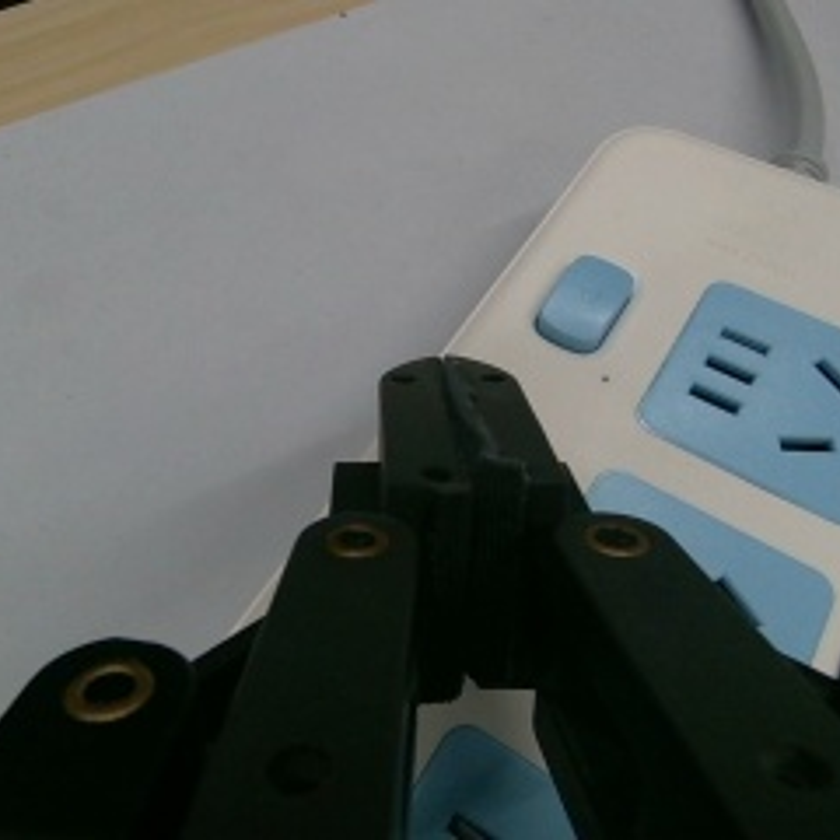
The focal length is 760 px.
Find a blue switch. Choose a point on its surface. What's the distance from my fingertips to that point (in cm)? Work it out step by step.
Where the fingertips would meet: pixel (456, 433), depth ≈ 11.2 cm
Blue switch: pixel (593, 292), depth ≈ 12.4 cm
Forward = object depth - fingertip depth = 12.4 - 11.2 = 1.2 cm
Right of the fingertips ≈ 2.4 cm
Down from the fingertips ≈ -2.3 cm
Total distance = √(forward² + right² + down²) = √(1.2² + 2.4² + (-2.3)²) = 3.5 cm
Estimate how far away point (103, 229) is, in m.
0.182
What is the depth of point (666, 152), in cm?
14.3
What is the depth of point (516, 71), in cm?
20.2
